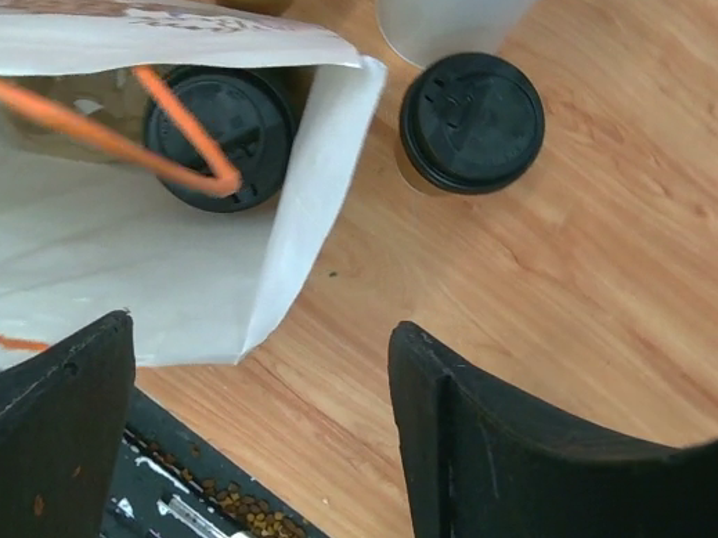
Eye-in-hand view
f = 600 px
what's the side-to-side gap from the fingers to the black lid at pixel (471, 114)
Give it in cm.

right by 11.9

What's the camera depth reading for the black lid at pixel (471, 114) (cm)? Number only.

35.8

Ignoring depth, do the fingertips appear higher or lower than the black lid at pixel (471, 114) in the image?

lower

